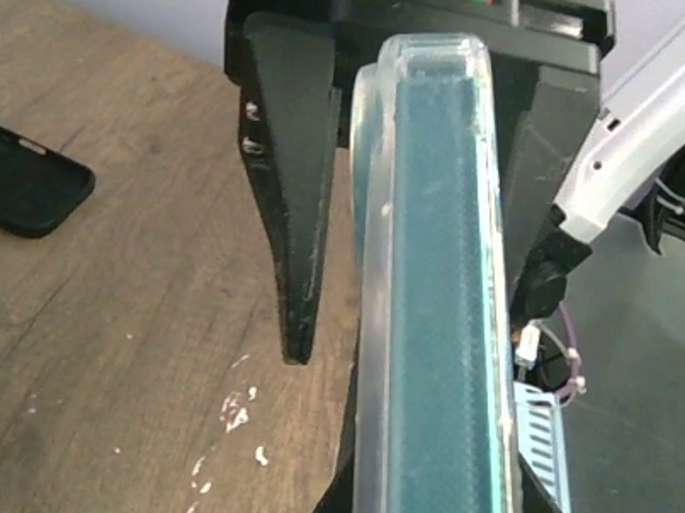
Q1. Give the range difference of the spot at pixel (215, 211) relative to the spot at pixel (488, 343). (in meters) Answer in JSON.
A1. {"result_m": 0.481}

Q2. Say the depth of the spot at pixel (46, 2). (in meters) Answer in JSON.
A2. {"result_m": 0.666}

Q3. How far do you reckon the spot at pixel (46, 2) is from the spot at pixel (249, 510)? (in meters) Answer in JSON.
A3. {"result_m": 0.531}

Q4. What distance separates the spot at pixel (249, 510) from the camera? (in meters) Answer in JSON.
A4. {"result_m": 0.381}

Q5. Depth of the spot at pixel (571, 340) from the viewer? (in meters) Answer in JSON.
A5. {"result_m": 0.568}

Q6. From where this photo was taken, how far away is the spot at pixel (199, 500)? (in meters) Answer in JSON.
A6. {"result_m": 0.377}

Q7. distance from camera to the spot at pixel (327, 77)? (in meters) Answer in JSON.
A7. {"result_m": 0.152}

